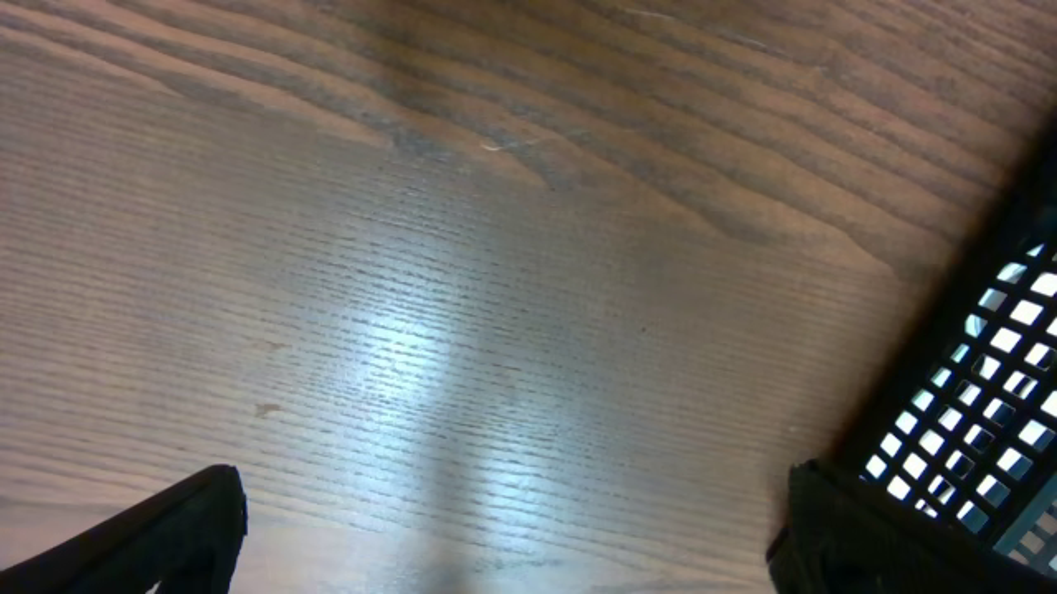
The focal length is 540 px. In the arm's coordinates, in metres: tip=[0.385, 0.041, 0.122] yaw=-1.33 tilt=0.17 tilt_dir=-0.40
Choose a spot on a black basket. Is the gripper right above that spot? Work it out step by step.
Black basket: at (952, 444)
Going straight down, the gripper lands at: (497, 278)
Offset right in the image ≈ 0.177 m
Offset up in the image ≈ -0.058 m
Image right, in the arm's axes = (cos(yaw), sin(yaw)) = (cos(-1.33), sin(-1.33)) = (0.238, -0.971)
Image up, in the arm's axes = (-sin(yaw), cos(yaw)) = (0.971, 0.238)
Move = offset right · image right + offset up · image up = 0.177 · (0.238, -0.971) + (-0.058) · (0.971, 0.238) = (-0.014, -0.186) m
Goal = tip + move = (0.385, 0.041) + (-0.014, -0.186) = (0.371, -0.145) m
Length of the move = √((-0.014)² + (-0.186)²) = 0.187 m
Lined up (within 0.02 m)? 0.187 ≥ 0.02, so no
